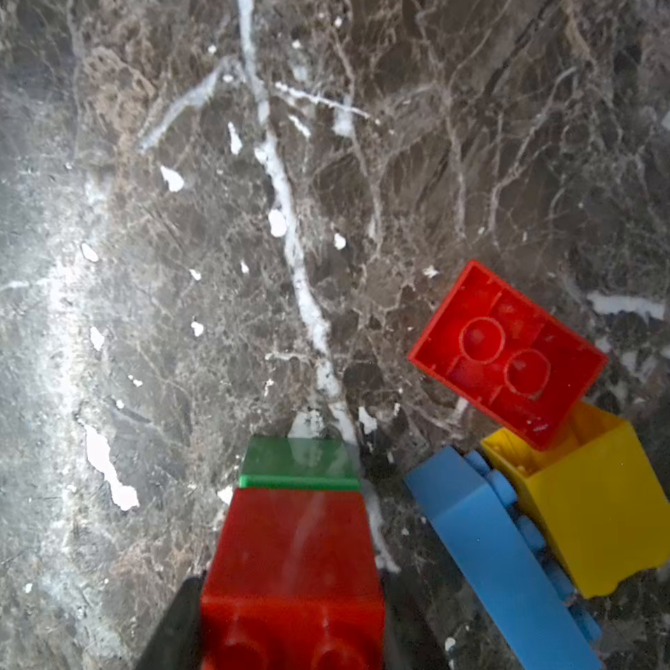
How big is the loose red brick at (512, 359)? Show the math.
Physical span: about 4.7 cm
Edge pixels: (438, 307), (575, 404)
Span in the image = sqrt((575 - 438)^2 + (404 - 307)^2) = 168 px
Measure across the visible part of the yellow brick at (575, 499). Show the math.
Physical span: about 3.4 cm
Edge pixels: (538, 526), (645, 452)
Span in the image = sqrt((645 - 538)^2 + (526 - 452)^2) = 130 px
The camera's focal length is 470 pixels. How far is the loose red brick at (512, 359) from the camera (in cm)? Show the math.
Distance from the camera = focal length * physical span / span in the image = 470 * 4.7 / 168 = 13.1 cm
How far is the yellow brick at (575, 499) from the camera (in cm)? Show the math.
Distance from the camera = focal length * physical span / span in the image = 470 * 3.4 / 130 = 12.3 cm
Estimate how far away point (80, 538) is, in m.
0.165
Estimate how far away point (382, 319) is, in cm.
15.6
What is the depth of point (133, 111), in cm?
14.8
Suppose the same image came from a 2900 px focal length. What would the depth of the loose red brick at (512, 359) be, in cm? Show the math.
Distance from the camera = focal length * physical span / span in the image = 2900 * 4.7 / 168 = 81.1 cm
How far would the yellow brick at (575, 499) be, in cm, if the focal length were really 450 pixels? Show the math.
Distance from the camera = focal length * physical span / span in the image = 450 * 3.4 / 130 = 11.8 cm
